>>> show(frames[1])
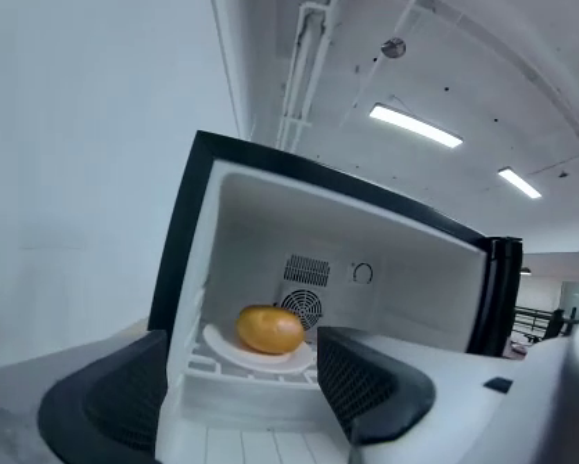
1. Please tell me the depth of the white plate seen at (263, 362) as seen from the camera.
22.6 centimeters
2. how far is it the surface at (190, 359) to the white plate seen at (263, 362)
8.7 centimeters
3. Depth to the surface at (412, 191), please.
423.1 centimeters
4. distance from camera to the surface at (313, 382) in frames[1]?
21.1 centimeters
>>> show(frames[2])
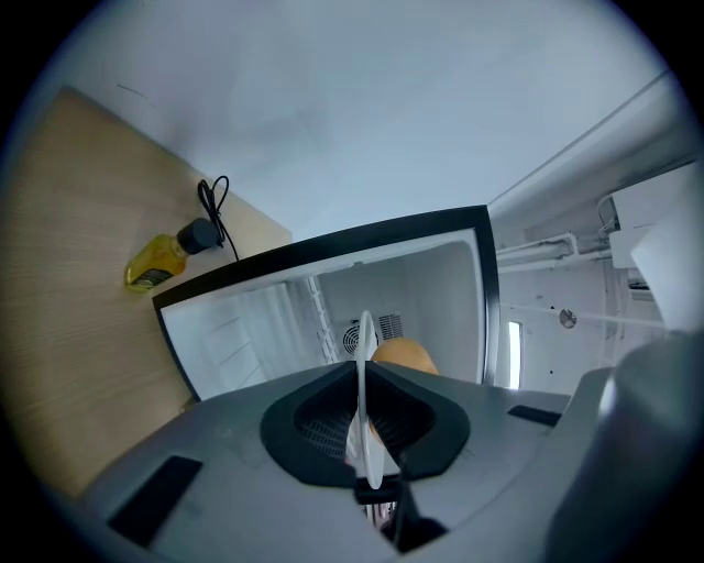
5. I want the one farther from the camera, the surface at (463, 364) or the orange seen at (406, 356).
The surface at (463, 364)
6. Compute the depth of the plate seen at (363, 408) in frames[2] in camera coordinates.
9.4 centimeters
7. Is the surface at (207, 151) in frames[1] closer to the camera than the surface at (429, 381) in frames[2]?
No
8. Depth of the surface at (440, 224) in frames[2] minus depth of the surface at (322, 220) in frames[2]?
-65.9 centimeters
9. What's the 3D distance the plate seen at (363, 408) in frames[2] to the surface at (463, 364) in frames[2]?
15.7 centimeters
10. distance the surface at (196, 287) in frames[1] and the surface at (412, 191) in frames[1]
494.8 centimeters
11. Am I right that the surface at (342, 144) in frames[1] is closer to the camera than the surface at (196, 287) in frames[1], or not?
No
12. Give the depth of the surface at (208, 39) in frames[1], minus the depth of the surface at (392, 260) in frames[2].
31.1 centimeters
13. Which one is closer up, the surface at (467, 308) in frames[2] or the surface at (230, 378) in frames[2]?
The surface at (467, 308) in frames[2]
